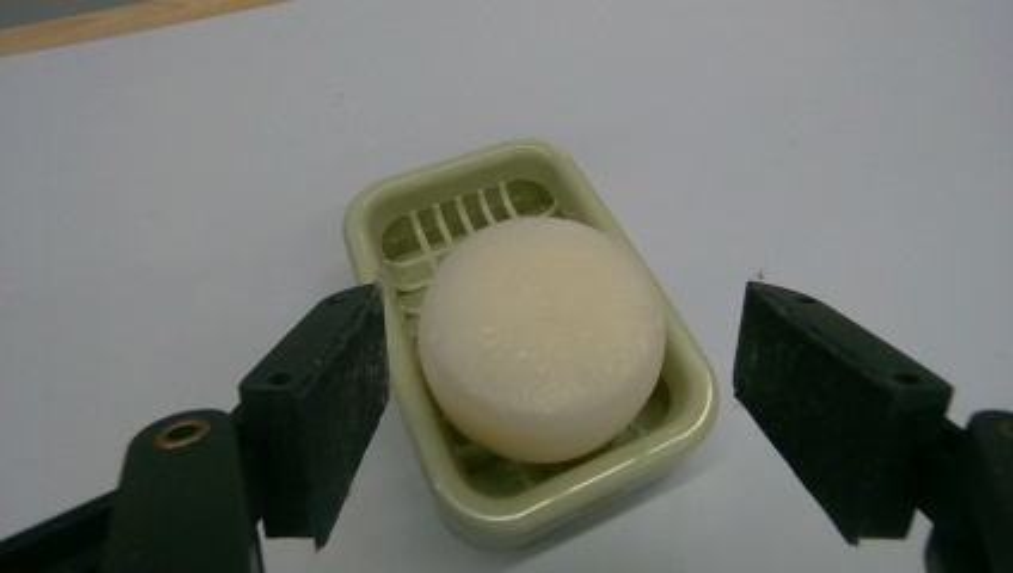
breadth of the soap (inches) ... 2.6
